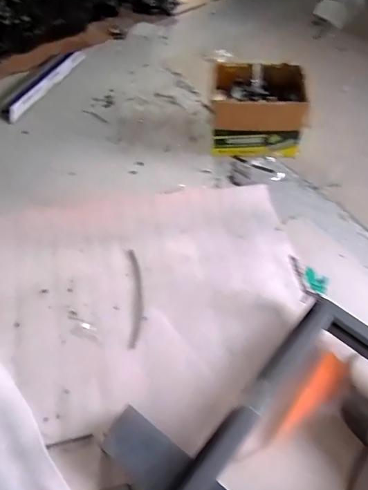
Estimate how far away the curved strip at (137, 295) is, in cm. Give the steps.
Opposite edges: (132, 250), (134, 348)
Real size ≈ 27.9 cm
Size in the image = √((134 - 132)² + (348 - 250)²) = 98 px
Focal length ≈ 410 px
Distance from the camera = focal length × real size / size in the image = 410 × 27.9 / 98 = 116.7 cm
